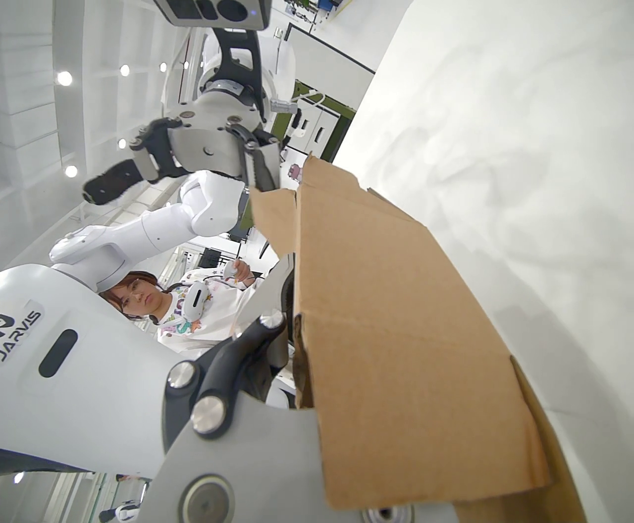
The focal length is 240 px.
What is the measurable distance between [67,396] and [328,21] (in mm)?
5333

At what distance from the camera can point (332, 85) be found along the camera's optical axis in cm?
130.9

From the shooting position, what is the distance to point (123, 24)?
141.09 inches

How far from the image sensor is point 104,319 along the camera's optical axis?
368 millimetres

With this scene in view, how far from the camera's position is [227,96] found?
196mm

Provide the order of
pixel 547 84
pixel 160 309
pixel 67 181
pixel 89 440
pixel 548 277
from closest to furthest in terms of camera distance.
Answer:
pixel 548 277
pixel 547 84
pixel 89 440
pixel 160 309
pixel 67 181

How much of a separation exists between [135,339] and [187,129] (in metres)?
0.404

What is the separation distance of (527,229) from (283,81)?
0.289 m

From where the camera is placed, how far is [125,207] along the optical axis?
17.342ft

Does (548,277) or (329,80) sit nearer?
(548,277)

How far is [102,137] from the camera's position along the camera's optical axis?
4.188 meters

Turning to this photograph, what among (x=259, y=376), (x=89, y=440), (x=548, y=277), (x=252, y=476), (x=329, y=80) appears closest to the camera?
(x=252, y=476)

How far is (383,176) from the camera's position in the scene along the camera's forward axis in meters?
0.393

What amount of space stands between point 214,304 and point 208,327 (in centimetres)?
9.0

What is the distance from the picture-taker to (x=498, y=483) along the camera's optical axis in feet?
0.170

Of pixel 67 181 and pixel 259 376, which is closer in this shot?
pixel 259 376

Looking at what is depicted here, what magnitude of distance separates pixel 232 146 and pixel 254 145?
3.2 centimetres

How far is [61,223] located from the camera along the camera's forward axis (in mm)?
3888

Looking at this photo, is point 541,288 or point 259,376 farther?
point 541,288

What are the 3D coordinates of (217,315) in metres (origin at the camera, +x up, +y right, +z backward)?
(-0.271, -0.380, -0.922)

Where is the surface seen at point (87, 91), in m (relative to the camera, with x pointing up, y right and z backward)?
(2.547, -3.725, -3.563)

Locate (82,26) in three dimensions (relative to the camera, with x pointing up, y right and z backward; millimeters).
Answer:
(3214, -3391, -2983)

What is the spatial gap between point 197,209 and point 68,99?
17.204ft
